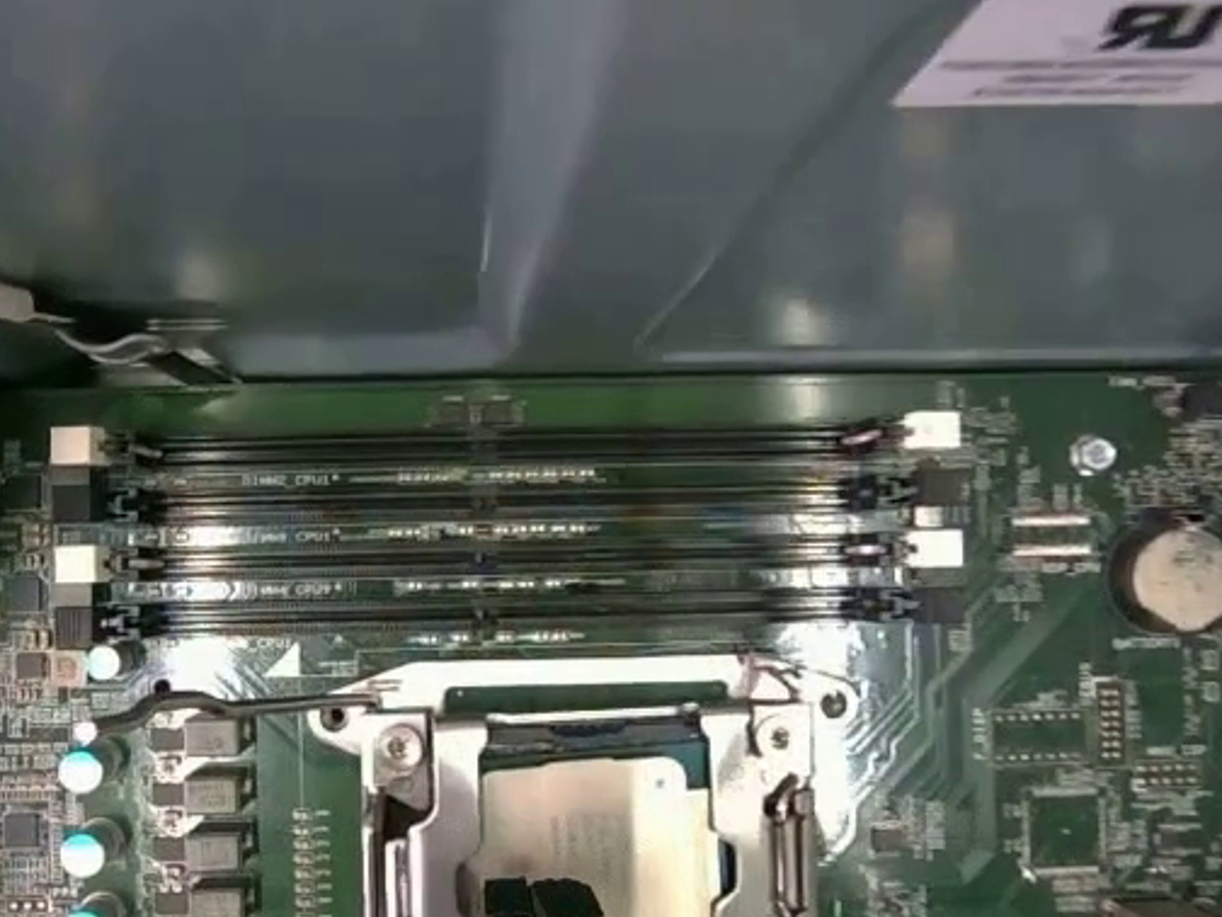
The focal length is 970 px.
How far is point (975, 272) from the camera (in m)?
0.13
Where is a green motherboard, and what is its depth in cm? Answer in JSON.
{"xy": [1060, 789], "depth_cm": 18.3}
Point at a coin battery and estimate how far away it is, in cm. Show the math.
Location: (1174, 573)
Opposite edges: (1147, 629), (1199, 524)
Span in the image = √((1199 - 1147)² + (629 - 524)²) = 117 px
Real span ≈ 2.2 cm
Depth = focal length × real span / span in the image = 970 × 2.2 / 117 = 18.2 cm
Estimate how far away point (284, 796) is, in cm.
17.9
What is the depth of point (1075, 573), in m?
0.18
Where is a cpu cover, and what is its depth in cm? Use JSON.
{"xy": [401, 872], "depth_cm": 17.3}
